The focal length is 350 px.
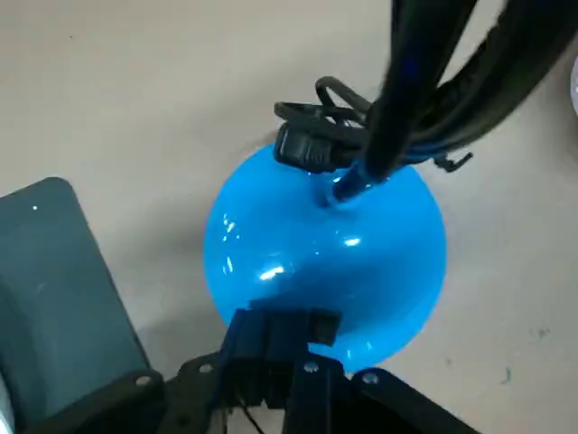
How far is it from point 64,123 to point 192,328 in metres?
0.142

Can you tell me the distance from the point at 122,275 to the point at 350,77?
0.180 meters

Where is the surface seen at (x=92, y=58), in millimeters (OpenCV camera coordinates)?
(-119, -97, 206)

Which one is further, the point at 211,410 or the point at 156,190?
the point at 156,190

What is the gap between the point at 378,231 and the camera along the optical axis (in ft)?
0.652

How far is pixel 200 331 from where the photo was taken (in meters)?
0.202

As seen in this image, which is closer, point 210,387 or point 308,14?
point 210,387

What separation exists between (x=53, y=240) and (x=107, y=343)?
6.7 centimetres

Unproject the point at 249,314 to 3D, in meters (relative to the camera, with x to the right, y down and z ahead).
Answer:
(-0.016, 0.036, 0.135)

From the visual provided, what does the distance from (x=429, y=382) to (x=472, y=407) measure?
0.030m

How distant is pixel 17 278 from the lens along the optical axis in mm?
198

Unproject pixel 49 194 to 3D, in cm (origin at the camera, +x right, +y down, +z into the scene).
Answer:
(-14.1, -1.5, 20.1)

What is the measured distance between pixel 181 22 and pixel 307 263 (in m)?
0.163

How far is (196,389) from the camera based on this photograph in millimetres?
88

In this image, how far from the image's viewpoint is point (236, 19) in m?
0.211

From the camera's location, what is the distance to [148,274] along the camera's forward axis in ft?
0.664

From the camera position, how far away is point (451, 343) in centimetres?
20.8

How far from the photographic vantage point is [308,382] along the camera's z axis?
0.092 metres

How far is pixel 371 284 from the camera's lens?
0.198 meters

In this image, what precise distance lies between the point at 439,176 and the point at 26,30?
0.856 ft
